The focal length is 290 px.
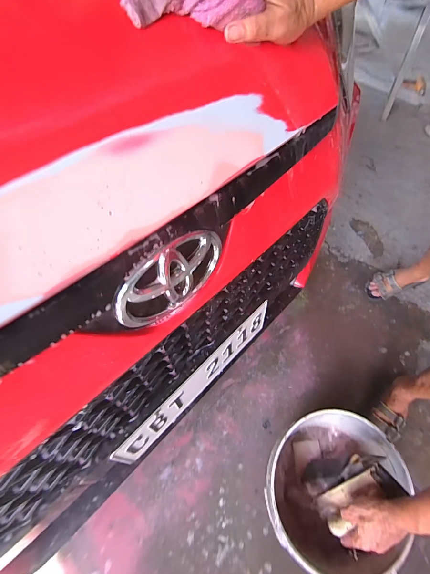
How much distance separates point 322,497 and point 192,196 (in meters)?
0.711

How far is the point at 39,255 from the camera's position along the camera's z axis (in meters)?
0.234

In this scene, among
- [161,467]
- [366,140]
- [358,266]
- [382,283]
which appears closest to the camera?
[161,467]

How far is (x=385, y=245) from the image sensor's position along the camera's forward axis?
131.1 cm

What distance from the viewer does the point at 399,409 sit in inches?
35.00

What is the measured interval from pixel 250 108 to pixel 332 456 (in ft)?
2.644

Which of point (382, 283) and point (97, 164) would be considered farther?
point (382, 283)

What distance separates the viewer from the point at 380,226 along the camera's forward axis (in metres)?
1.374

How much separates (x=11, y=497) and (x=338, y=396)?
932 mm

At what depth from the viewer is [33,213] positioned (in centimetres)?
23.0

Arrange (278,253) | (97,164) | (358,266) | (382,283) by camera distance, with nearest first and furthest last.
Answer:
(97,164) < (278,253) < (382,283) < (358,266)

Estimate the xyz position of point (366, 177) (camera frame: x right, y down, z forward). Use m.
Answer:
(0.882, -0.635, 1.561)

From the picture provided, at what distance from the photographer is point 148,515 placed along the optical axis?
898mm

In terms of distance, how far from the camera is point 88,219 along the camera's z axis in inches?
9.69

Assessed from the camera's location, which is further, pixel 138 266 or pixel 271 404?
pixel 271 404

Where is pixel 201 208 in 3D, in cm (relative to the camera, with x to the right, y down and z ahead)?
(-1.0, -8.0, 29.8)

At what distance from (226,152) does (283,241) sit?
0.254 m

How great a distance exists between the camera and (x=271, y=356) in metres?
1.087

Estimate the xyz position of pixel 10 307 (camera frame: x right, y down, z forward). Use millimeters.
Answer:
(-139, 13, 228)

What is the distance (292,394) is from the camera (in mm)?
1010

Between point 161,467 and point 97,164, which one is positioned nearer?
point 97,164

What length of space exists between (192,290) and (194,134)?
0.168 meters

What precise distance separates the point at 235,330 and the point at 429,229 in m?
1.352
